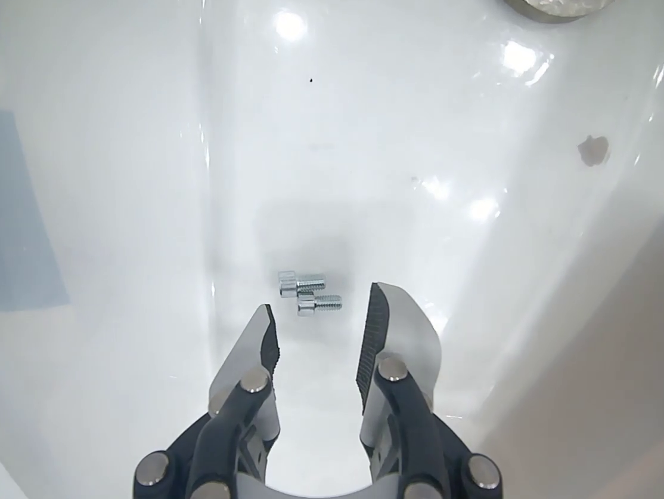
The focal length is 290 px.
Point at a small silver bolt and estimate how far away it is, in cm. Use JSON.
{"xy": [292, 284], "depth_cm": 14.9}
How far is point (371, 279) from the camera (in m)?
0.155
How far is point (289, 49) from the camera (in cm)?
10.7
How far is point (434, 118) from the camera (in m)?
0.119
